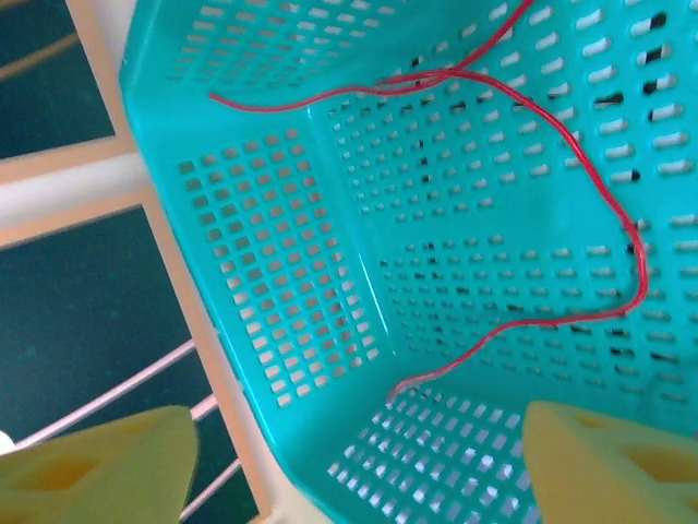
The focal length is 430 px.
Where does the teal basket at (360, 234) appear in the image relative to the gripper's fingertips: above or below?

above

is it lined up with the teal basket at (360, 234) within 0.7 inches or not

nope

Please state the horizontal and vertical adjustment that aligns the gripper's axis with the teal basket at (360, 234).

right by 0.5 centimetres and down by 3.7 centimetres

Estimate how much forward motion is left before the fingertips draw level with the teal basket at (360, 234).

approximately 20.0 centimetres

